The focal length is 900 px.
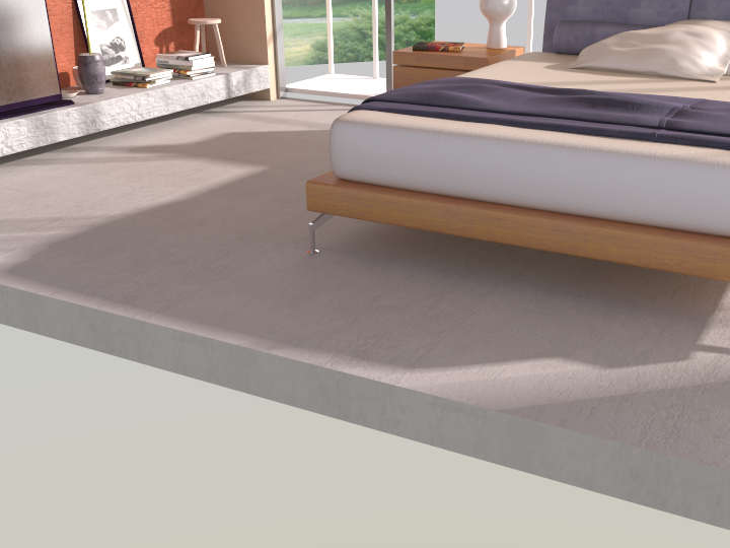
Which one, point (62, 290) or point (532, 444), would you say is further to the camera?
point (62, 290)

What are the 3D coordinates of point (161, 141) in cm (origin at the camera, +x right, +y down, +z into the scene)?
(-128, -83, 577)

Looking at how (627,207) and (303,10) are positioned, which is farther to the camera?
(303,10)

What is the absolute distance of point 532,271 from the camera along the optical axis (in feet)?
11.6

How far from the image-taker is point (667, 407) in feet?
8.30

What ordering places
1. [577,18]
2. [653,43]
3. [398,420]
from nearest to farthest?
[398,420] → [653,43] → [577,18]

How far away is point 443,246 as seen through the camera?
12.6 ft

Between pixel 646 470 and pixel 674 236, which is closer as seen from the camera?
pixel 646 470

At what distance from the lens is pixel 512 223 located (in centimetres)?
327

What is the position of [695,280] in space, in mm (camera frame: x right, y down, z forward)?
(1280, 25, 3418)

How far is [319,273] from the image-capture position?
3578mm

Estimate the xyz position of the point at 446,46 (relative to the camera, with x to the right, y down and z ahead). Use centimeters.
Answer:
(49, -137, 540)

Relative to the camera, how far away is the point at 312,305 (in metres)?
3.28

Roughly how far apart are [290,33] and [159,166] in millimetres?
19573

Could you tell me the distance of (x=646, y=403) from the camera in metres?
2.55

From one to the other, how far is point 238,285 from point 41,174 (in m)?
2.14

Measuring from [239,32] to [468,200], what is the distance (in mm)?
4107

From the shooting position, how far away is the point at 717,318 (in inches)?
122

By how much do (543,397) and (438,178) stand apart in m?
1.12

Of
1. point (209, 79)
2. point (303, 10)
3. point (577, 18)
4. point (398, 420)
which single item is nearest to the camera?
point (398, 420)

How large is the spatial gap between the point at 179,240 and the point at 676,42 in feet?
8.64

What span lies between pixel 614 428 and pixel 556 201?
1028 millimetres

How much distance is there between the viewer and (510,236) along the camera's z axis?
3.29 meters
